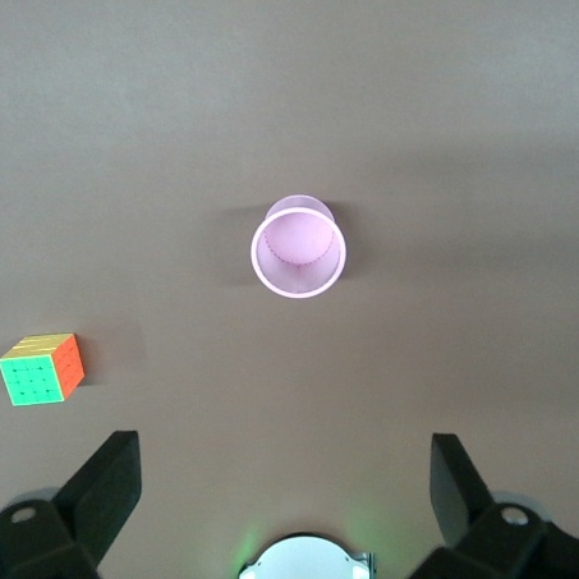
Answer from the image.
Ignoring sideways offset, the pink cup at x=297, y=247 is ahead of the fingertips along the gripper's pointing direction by 41 cm.
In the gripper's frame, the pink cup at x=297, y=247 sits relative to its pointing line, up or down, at 6 cm up.
